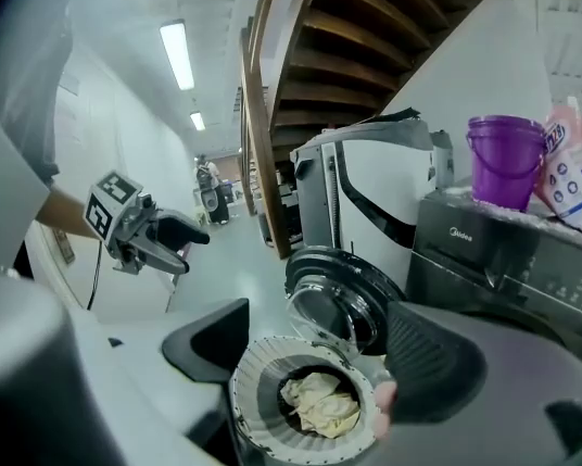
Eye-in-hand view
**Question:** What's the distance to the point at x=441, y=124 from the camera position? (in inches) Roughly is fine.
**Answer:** Roughly 35 inches.

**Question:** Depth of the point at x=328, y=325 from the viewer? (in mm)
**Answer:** Around 441 millimeters.

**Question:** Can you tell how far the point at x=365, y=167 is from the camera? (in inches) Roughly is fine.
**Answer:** Close to 20 inches.

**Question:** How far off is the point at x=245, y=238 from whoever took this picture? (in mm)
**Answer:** Around 2590 millimeters.

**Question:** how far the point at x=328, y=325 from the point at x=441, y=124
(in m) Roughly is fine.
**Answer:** That's roughly 1.80 meters.

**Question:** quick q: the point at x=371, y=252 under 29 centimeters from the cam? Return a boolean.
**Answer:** false

